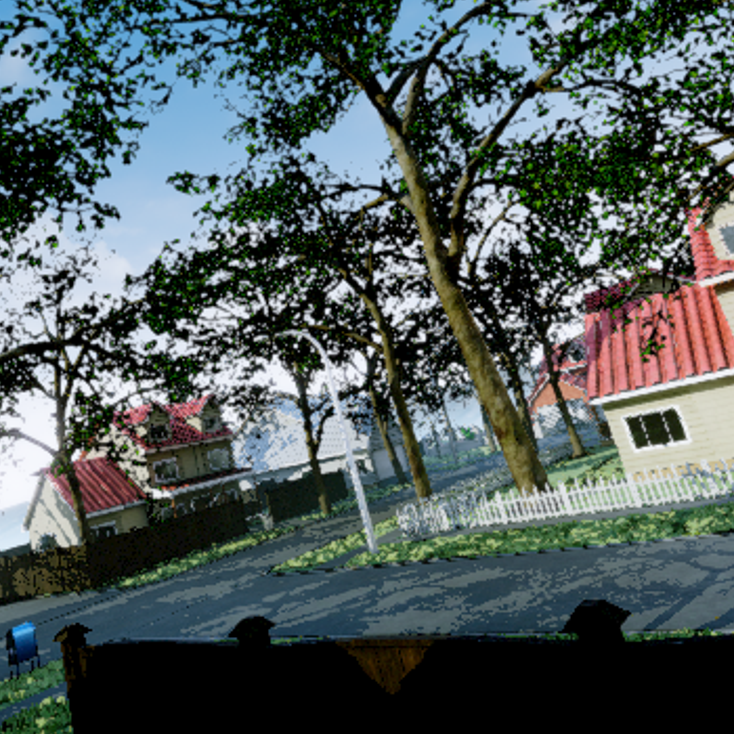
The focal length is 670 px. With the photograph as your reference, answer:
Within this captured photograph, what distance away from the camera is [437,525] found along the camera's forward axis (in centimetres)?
2712

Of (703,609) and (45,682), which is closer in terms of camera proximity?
(703,609)

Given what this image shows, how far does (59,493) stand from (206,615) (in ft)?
76.4

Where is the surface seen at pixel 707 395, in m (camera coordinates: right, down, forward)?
(11.64, 0.75, 26.05)

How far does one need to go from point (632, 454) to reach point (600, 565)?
1075 cm

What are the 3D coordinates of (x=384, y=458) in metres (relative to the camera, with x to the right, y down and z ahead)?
(0.98, 7.20, 57.82)

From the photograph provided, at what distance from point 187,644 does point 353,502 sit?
41025 millimetres

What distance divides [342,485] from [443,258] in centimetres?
2840

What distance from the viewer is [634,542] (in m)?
19.5

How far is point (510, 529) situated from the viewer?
951 inches

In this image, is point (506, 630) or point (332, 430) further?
point (332, 430)

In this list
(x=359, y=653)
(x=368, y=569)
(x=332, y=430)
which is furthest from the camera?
(x=332, y=430)

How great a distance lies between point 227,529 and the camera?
41.7m

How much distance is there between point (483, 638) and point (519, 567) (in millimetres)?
14811

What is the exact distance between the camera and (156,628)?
21267 millimetres

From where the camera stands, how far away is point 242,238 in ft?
122

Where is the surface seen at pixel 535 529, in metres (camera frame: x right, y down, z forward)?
(5.07, 4.94, 23.18)

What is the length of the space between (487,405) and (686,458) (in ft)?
22.7

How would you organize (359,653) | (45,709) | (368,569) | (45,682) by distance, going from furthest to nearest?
(368,569), (45,682), (45,709), (359,653)

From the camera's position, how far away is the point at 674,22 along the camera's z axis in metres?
12.6

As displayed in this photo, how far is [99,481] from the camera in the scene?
4279 cm

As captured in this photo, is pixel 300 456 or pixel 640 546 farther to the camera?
pixel 300 456

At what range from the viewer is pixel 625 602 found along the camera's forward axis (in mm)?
14525
